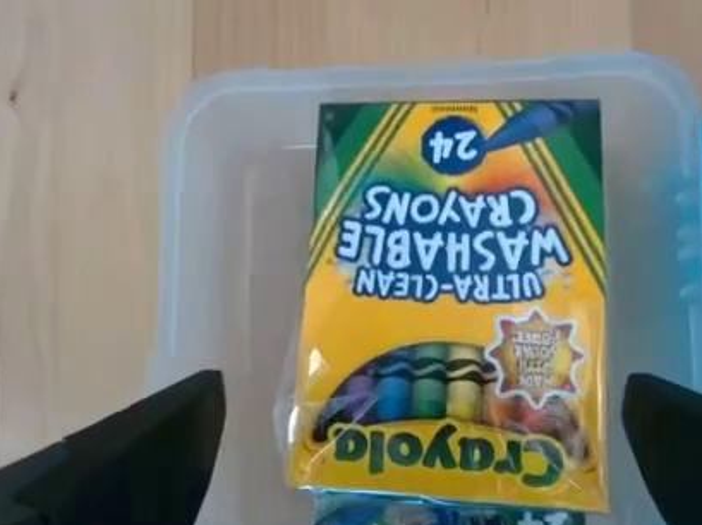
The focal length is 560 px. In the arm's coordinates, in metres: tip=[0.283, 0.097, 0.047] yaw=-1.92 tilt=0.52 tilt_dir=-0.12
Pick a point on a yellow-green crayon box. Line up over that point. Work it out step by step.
Yellow-green crayon box: pixel (448, 397)
Going straight down, the gripper lands at: (429, 402)
Offset right in the picture ≈ 0.004 m
Offset up in the picture ≈ 0.001 m
Picture right, in the arm's axes = (cos(yaw), sin(yaw)) = (cos(-1.92), sin(-1.92)) = (-0.342, -0.940)
Picture up, in the arm's axes = (-sin(yaw), cos(yaw)) = (0.940, -0.342)
Move = offset right * picture right + offset up * picture up = 0.004 * (-0.342, -0.940) + 0.001 * (0.940, -0.342) = (0.000, -0.004) m
Goal = tip + move = (0.283, 0.097) + (0.000, -0.004) = (0.283, 0.093) m
Distance to move = sqrt(0.000^2 + (-0.004)^2) = 0.004 m
Lined up to begin with (within 0.02 m)? 0.004 < 0.02, so yes
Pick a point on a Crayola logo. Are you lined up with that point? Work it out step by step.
Crayola logo: pixel (464, 452)
Going straight down, the gripper lands at: (429, 402)
Offset right in the picture ≈ 0.007 m
Offset up in the picture ≈ -0.010 m
Picture right, in the arm's axes = (cos(yaw), sin(yaw)) = (cos(-1.92), sin(-1.92)) = (-0.342, -0.940)
Picture up, in the arm's axes = (-sin(yaw), cos(yaw)) = (0.940, -0.342)
Move = offset right * picture right + offset up * picture up = 0.007 * (-0.342, -0.940) + (-0.010) * (0.940, -0.342) = (-0.012, -0.003) m
Goal = tip + move = (0.283, 0.097) + (-0.012, -0.003) = (0.271, 0.094) m
Distance to move = sqrt((-0.012)^2 + (-0.003)^2) = 0.012 m
Lined up (within 0.02 m)? 0.012 < 0.02, so yes
